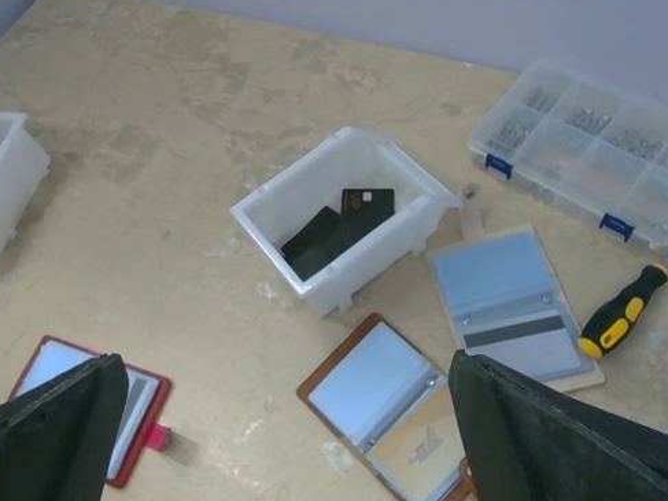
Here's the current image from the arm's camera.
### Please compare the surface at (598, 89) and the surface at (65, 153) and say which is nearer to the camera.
The nearer one is the surface at (598, 89).

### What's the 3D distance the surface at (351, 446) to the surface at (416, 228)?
Roughly 20 cm in a straight line.

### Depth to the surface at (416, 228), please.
It's roughly 55 cm from the lens.

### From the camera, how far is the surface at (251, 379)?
Depth: 55 cm.

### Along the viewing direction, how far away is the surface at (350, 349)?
Around 54 cm.

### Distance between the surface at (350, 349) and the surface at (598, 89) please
36 cm or so.

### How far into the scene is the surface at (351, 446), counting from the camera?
Depth: 51 cm.

